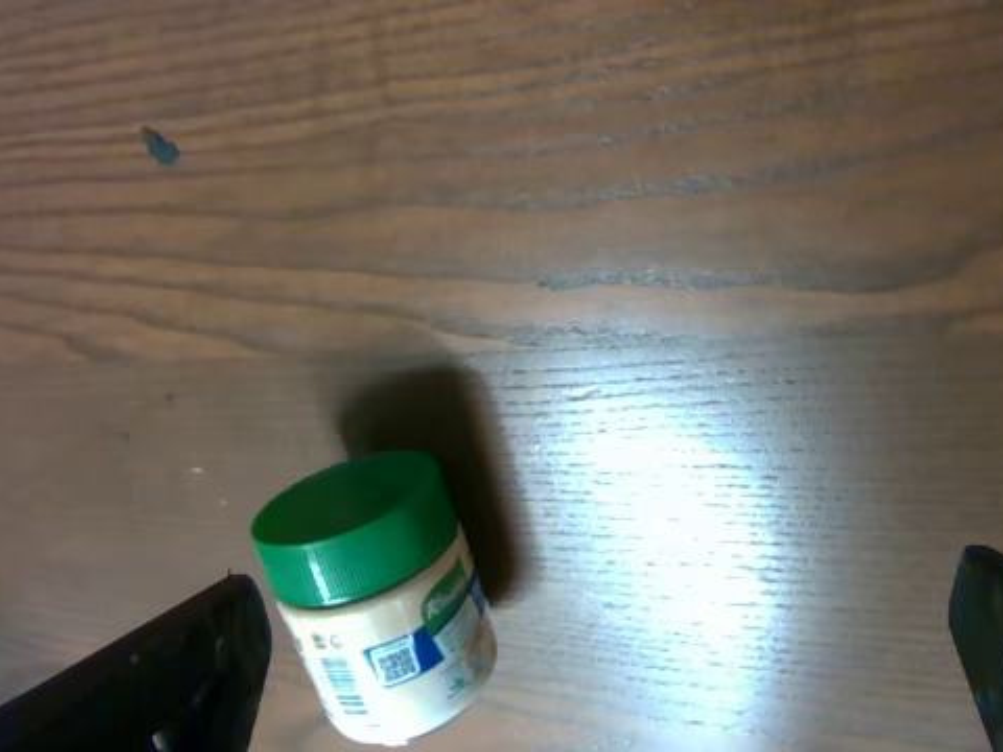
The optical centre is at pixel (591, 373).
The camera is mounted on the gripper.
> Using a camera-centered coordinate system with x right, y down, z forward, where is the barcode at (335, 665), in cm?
(-8.2, 9.4, 21.7)
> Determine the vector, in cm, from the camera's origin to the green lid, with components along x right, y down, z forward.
(-7.2, 4.7, 21.0)
